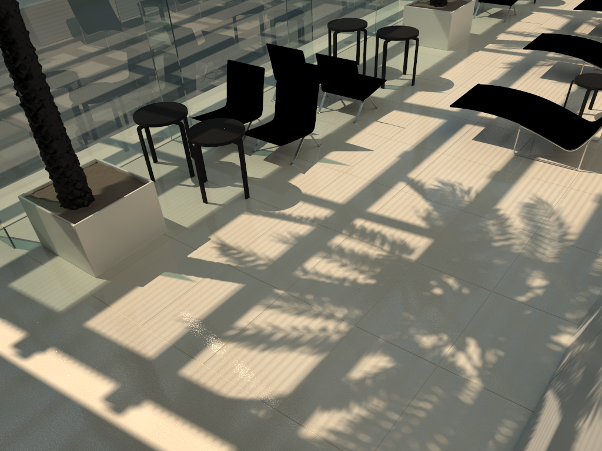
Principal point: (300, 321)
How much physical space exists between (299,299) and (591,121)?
16.2 ft

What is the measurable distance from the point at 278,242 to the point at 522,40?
25.4 ft

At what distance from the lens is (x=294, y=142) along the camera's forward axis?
7333mm

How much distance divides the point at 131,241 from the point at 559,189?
16.4 ft

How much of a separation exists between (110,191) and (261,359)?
2.54m

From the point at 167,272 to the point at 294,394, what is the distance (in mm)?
2117

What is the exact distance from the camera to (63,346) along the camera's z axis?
4.66m

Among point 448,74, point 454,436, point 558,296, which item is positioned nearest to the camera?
point 454,436

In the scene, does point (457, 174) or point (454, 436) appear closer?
point (454, 436)

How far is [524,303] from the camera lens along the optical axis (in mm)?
4774

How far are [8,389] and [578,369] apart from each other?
442cm

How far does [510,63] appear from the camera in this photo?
911 centimetres

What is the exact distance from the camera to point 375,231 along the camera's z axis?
224 inches

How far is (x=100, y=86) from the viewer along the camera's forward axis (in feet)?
20.8

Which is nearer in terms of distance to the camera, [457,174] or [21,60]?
[21,60]

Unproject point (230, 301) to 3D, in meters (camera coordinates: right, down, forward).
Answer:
(-0.68, -0.19, 4.98)

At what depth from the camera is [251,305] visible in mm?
4928

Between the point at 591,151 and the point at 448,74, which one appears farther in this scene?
the point at 448,74

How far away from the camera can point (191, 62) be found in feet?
23.9

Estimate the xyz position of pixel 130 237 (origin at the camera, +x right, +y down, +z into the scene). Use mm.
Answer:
(-1823, -892, 5489)

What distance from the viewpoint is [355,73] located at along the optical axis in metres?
7.23

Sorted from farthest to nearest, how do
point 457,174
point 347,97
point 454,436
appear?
1. point 347,97
2. point 457,174
3. point 454,436

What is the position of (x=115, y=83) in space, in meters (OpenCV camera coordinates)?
(-2.35, -3.01, 6.49)
